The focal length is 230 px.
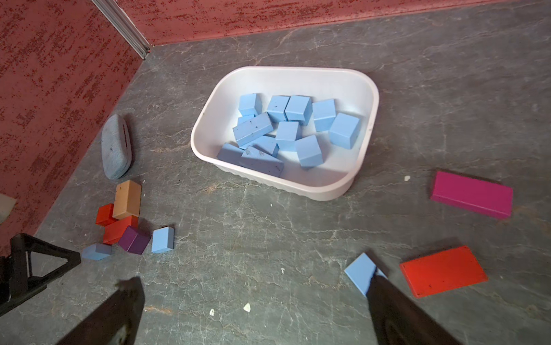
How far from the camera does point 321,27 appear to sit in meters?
0.449

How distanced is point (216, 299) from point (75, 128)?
580 mm

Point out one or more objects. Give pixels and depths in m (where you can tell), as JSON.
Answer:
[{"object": "blue building blocks", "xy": [287, 130], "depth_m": 0.332}, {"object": "loose blue block", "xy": [359, 271], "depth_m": 0.256}, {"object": "white tub", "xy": [284, 186]}]

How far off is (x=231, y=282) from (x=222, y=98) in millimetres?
266

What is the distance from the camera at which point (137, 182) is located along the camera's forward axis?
0.423m

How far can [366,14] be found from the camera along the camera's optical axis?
435 mm

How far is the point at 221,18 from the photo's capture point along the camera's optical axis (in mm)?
523

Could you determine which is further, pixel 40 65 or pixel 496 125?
pixel 40 65

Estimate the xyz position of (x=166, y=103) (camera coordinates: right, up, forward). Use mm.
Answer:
(-250, 147, 499)

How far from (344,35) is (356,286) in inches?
15.06

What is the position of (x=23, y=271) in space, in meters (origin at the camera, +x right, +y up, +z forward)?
(-0.271, -0.100, 0.225)

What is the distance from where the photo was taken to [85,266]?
377 mm

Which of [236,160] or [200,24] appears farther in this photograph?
[200,24]

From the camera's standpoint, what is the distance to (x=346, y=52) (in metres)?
0.404

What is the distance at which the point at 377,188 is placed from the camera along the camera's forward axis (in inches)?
11.77

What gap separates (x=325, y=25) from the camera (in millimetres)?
447

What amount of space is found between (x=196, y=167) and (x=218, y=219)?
0.107 meters

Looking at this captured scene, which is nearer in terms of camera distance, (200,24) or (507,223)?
(507,223)
